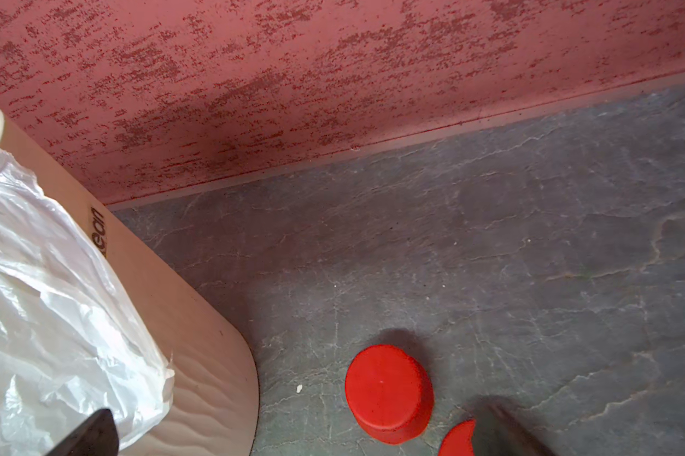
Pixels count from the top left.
Question: I'm curious how wide the red cap seen at (387, 379) is.
(A) 12.5 centimeters
(B) 6.7 centimeters
(C) 23.5 centimeters
Answer: B

Question: Where along the depth axis is the white bag, counting from the camera?
(A) 14.9 centimeters
(B) 24.4 centimeters
Answer: A

Question: Depth estimate for the red cap seen at (387, 379), please.
(A) 30.2 centimeters
(B) 15.2 centimeters
Answer: A

